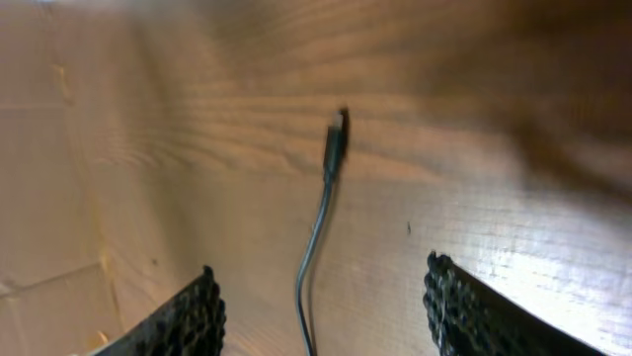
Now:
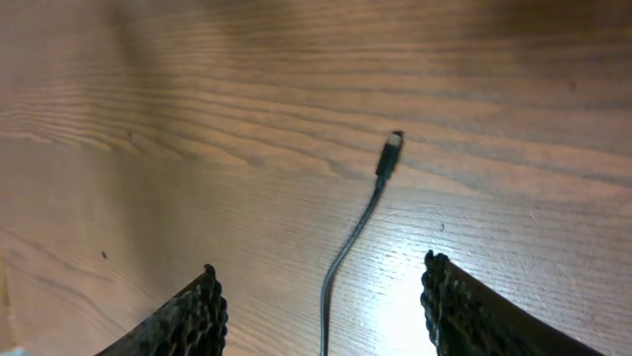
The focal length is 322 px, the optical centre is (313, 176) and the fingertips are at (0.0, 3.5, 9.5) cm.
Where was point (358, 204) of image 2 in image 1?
[318, 204]
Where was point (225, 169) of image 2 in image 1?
[212, 174]
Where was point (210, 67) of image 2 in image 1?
[198, 71]
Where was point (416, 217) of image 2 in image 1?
[378, 216]
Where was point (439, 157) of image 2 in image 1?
[392, 137]
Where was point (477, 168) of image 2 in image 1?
[437, 146]
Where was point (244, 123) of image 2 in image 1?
[218, 124]
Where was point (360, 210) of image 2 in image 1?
[317, 212]
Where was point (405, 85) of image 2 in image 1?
[341, 49]
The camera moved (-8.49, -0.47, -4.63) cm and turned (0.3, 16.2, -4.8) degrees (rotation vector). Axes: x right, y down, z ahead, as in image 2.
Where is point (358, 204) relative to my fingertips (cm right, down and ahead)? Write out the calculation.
Match in image 1: (318, 204)
Lens distortion: small
Corrected for the turn = (318, 204) rotated by (-0.3, -16.2, 4.8) degrees = (222, 203)
Parallax in x = 222 − 358 = -136 px
Pixels from centre = 222 − 313 = -91 px
Depth = (focal length × move right − pixels from centre × move ahead) ÷ parallax = (322 × (-8.49) − (-91) × (-4.63)) ÷ (-136) = (-2733.78 − 421.33) ÷ (-136) = -3155.11 ÷ (-136) = 23.2 cm
Right of the camera = (x − centre x) × depth ÷ focal length = (358 − 313) × 23.2 ÷ 322 = 3.2 cm
Down from the camera = (y − centre y) × depth ÷ focal length = (204 − 176) × 23.2 ÷ 322 = 2.0 cm
From the fingertips = (right, down, depth) − fingertips = (3.2, 2.0, 23.2) − (0.0, 3.5, 9.5) = (3.2, -1.5, 13.7) cm
Between the fingers? no
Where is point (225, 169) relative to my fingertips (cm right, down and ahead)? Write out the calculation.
Match in image 1: (212, 174)
Lens distortion: small
Corrected for the turn = (212, 174) rotated by (-0.3, -16.2, 4.8) degrees = (100, 162)
Parallax in x = 100 − 225 = -125 px
Pixels from centre = 100 − 313 = -213 px
Depth = (focal length × move right − pixels from centre × move ahead) ÷ parallax = (322 × (-8.49) − (-213) × (-4.63)) ÷ (-125) = (-2733.78 − 986.19) ÷ (-125) = -3719.97 ÷ (-125) = 29.8 cm
Right of the camera = (x − centre x) × depth ÷ focal length = (225 − 313) × 29.8 ÷ 322 = -8.1 cm
Down from the camera = (y − centre y) × depth ÷ focal length = (169 − 176) × 29.8 ÷ 322 = -0.6 cm
From the fingertips = (right, down, depth) − fingertips = (-8.1, -0.6, 29.8) − (0.0, 3.5, 9.5) = (-8.1, -4.1, 20.3) cm
Between the fingers? no
